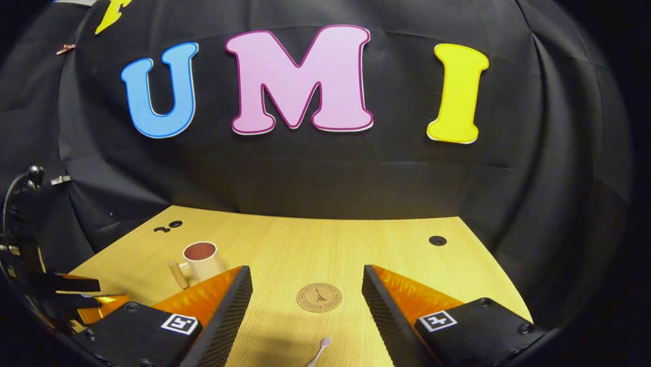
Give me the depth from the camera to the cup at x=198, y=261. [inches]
14 in
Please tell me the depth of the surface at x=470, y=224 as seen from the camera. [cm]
67 cm
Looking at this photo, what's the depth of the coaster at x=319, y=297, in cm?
40 cm
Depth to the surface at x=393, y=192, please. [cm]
64 cm
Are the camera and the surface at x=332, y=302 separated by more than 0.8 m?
no
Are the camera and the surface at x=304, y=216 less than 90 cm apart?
yes
